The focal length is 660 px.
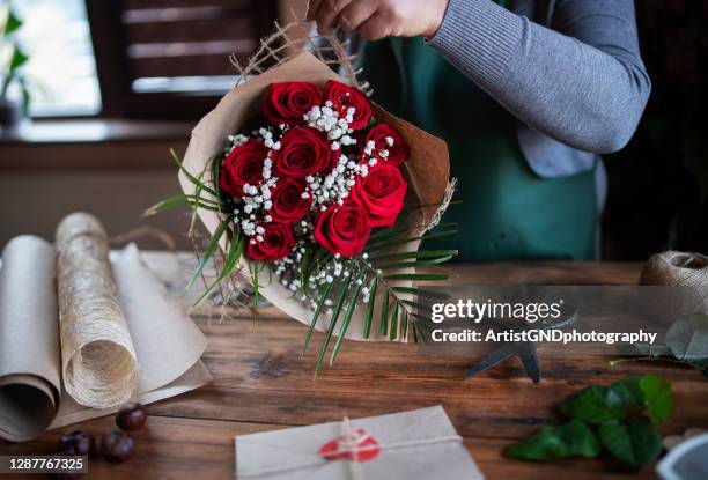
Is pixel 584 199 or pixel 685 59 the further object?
pixel 685 59

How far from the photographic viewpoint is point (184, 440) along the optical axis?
765 millimetres

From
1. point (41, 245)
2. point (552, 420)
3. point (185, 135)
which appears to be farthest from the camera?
point (185, 135)

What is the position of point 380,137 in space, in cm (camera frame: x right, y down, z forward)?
(3, -14, 87)

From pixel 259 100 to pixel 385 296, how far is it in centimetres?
32

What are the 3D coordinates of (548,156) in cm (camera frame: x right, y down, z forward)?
(37, -16, 126)

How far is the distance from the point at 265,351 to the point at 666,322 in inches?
22.0

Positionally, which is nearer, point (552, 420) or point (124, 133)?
point (552, 420)

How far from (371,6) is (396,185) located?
9.3 inches

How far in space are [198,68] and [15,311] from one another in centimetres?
181

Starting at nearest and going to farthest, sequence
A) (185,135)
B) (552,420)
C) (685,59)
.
(552,420) < (685,59) < (185,135)

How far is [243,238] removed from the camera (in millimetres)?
878

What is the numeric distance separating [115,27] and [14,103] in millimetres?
556

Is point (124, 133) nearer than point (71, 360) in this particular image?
No

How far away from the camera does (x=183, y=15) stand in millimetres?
2537

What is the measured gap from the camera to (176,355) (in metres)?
0.92

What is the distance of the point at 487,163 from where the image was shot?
1.30 m

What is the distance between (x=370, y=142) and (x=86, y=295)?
1.50ft

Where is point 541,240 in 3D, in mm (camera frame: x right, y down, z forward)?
(383, 0, 1353)

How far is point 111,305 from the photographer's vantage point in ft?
3.01

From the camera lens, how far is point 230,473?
695 mm

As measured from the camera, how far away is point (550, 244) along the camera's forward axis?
1.36 metres

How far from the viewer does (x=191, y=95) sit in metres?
2.61
